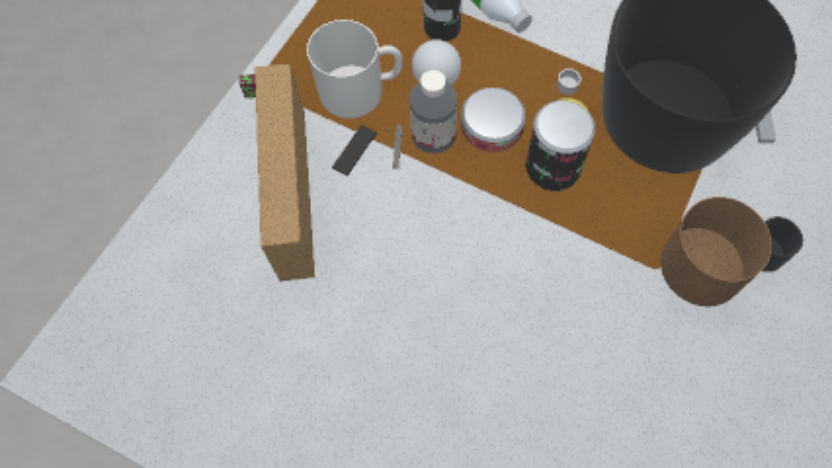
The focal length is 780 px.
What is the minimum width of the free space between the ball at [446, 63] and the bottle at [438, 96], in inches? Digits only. 1.0
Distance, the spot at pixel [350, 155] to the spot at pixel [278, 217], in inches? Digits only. 7.3
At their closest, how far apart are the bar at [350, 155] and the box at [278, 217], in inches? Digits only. 1.2
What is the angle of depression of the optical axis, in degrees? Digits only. 67
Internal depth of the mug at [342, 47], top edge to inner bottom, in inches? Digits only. 3.8
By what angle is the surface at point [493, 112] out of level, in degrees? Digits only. 0
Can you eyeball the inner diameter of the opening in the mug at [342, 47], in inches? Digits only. 3.3
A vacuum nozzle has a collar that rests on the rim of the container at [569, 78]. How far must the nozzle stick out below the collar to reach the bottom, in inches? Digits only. 0.6
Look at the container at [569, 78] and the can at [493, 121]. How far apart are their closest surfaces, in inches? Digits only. 2.7
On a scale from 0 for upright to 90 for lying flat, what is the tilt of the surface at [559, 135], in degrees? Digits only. 89
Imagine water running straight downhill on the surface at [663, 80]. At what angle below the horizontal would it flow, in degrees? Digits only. 0
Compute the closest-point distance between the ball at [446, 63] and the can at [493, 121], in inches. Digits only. 1.2
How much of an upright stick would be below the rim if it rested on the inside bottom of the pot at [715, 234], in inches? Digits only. 3.5
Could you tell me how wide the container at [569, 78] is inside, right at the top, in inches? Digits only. 1.1
